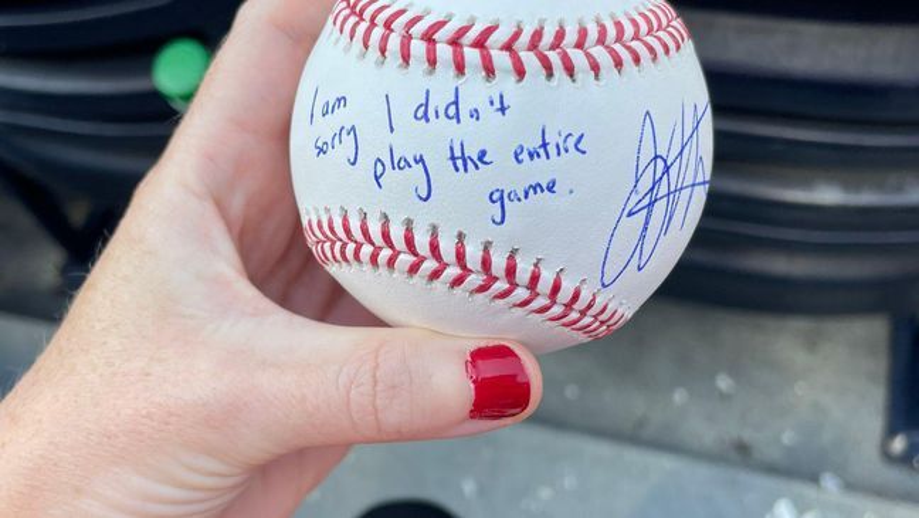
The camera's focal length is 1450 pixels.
sensor-to-blue ink signature distance	10 inches
